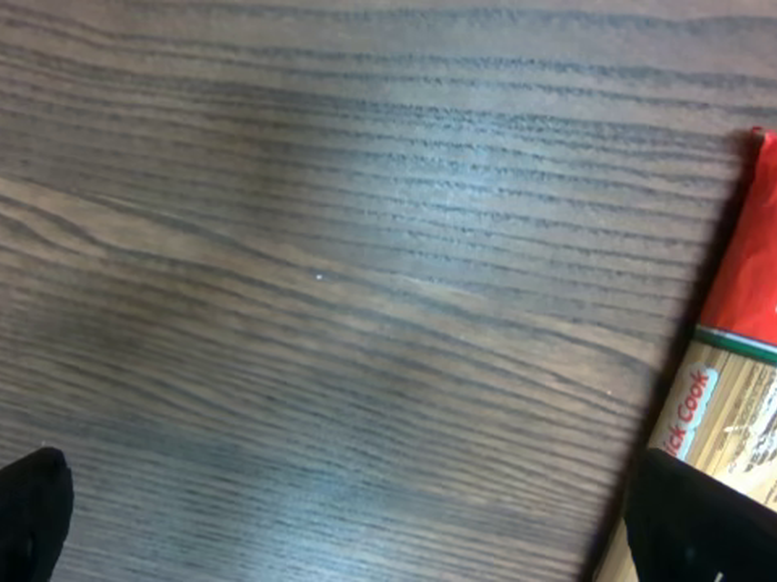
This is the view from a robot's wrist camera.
Question: How distant is the packet located at <756, 421> from the gripper fingertips? Reply in plain English.
Answer: I estimate 15 cm.

